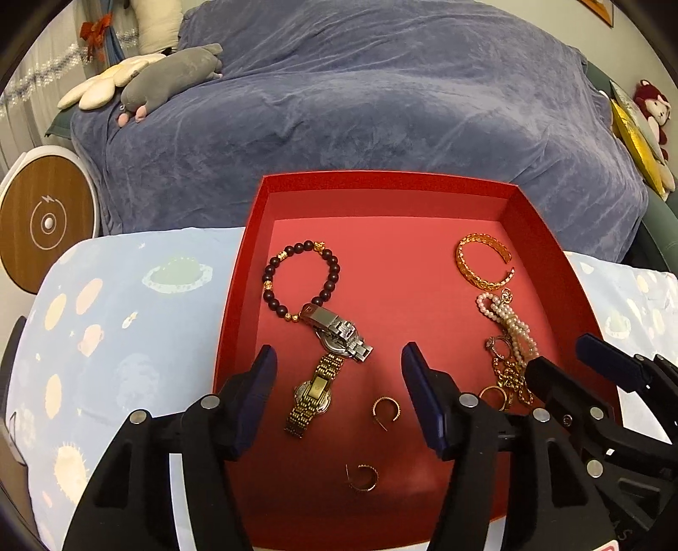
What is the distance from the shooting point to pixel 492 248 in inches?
8.46

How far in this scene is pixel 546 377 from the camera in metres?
0.085

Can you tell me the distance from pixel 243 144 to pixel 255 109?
0.095m

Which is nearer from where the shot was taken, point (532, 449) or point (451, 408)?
point (532, 449)

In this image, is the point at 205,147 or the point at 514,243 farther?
the point at 205,147

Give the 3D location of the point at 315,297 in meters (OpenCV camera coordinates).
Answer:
(-0.017, 0.008, 0.179)

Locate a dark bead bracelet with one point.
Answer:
(301, 279)

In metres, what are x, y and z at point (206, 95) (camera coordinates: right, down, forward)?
(-0.394, -0.558, 0.546)

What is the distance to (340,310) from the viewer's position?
0.180 metres

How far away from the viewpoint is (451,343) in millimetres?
165

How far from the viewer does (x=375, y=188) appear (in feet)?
0.684

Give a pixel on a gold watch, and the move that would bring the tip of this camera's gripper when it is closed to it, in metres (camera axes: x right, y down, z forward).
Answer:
(313, 396), offset (-0.015, 0.028, 0.008)

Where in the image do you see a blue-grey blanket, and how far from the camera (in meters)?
[360, 98], 0.499 meters

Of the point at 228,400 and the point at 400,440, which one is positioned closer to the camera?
the point at 228,400

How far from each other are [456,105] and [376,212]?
0.525 meters

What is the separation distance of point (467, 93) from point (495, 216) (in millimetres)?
619

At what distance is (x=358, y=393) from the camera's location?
0.485 ft

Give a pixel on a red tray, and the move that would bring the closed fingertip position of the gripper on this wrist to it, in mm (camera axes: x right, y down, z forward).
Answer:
(381, 186), offset (34, -117, 77)

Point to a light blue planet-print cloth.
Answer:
(106, 318)

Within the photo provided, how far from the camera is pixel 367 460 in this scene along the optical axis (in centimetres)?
12.4

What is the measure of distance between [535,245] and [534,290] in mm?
40

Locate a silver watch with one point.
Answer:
[339, 334]

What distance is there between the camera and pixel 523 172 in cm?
52.8
